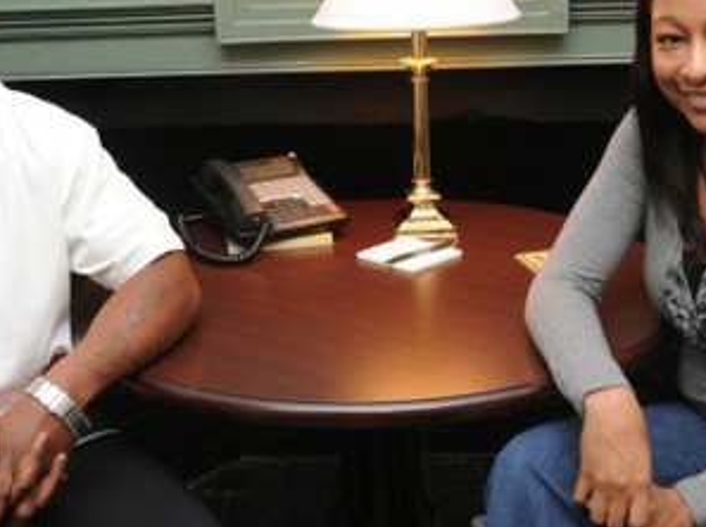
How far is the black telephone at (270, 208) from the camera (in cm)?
179.6
